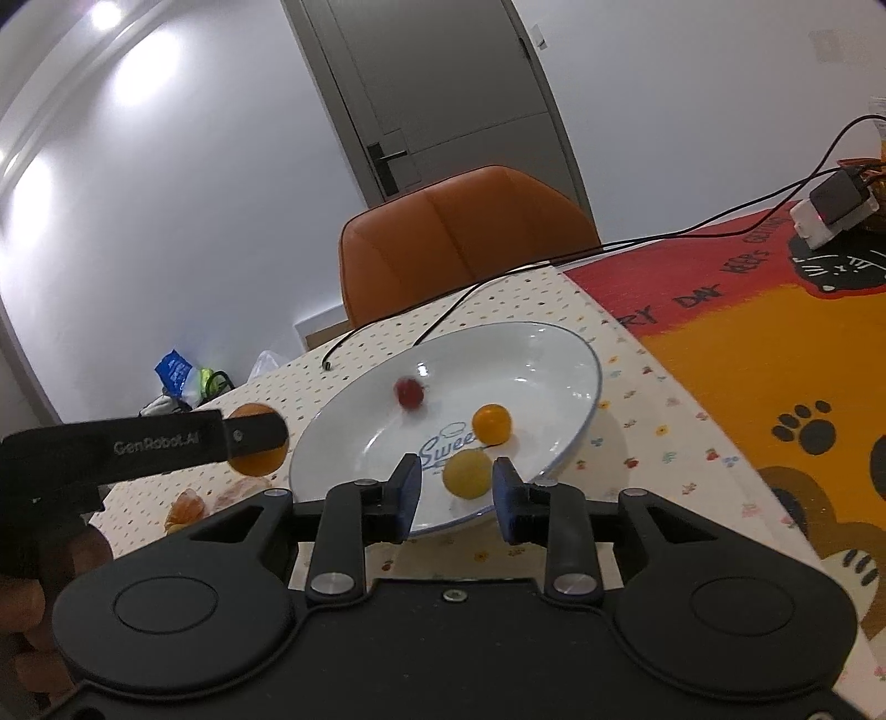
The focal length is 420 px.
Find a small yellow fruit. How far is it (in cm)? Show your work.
Position in the image: (469, 468)
Endpoints: (467, 449), (467, 499)
Size in pixels = 499 − 449 = 50 px
Physical size ≈ 2.6 cm
Depth = focal length × physical size / size in pixels = 420 × 2.6 / 50 = 21.8 cm
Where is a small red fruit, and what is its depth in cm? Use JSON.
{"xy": [407, 388], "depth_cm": 31.6}
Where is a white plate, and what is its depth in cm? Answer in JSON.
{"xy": [540, 371], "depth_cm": 28.0}
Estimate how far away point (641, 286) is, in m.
0.385
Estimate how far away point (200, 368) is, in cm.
178.4
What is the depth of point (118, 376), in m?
1.779
